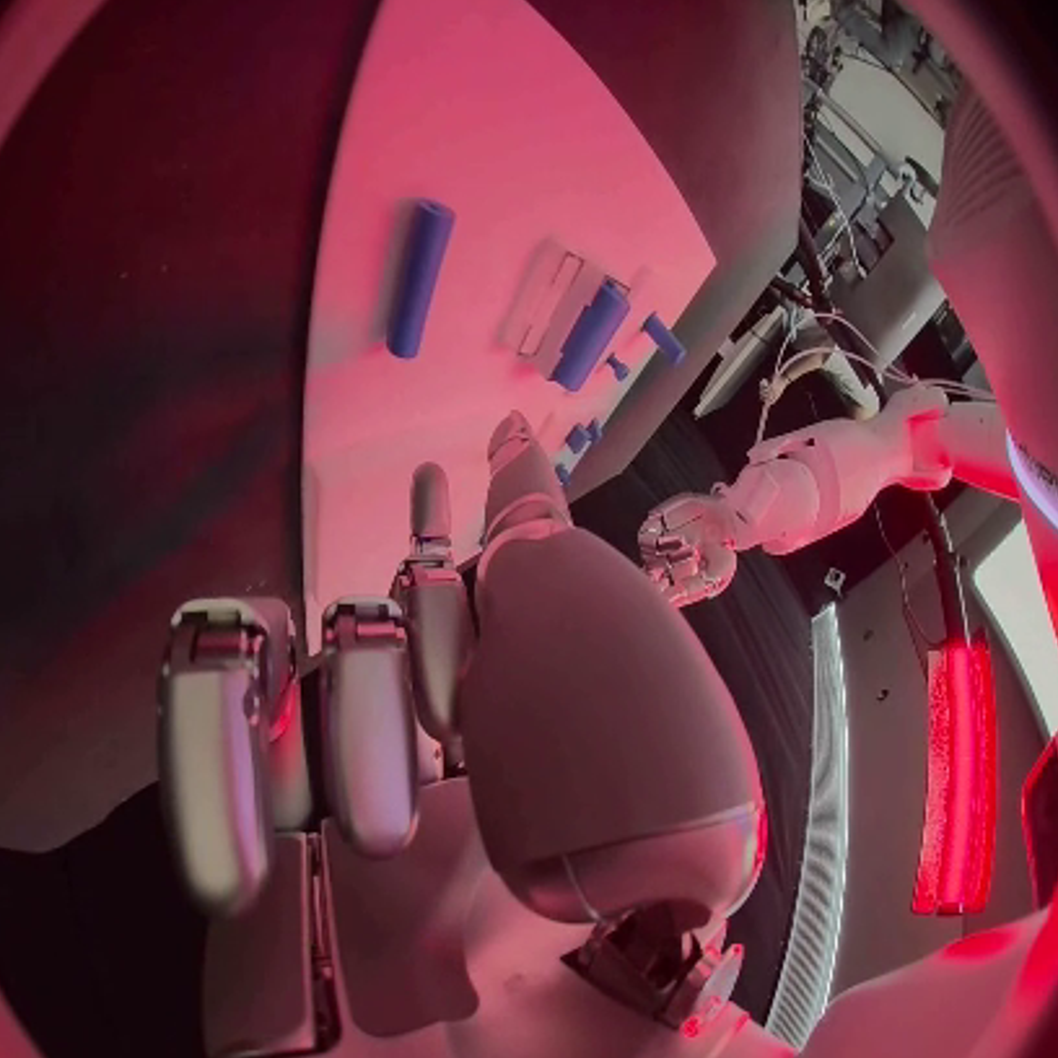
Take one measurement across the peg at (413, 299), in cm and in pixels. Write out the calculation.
True size: about 4.9 cm
Edges: (401, 356), (435, 201)
Apparent size = sqrt((435 - 401)^2 + (356 - 201)^2) = 159 px
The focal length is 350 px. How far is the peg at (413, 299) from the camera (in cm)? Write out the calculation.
Distance from the camera = focal length * true size / apparent size = 350 * 4.9 / 159 = 10.8 cm
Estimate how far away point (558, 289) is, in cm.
16.1
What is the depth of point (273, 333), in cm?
9.7
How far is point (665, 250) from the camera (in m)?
0.210
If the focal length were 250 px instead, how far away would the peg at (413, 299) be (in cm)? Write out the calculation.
Distance from the camera = focal length * true size / apparent size = 250 * 4.9 / 159 = 7.7 cm
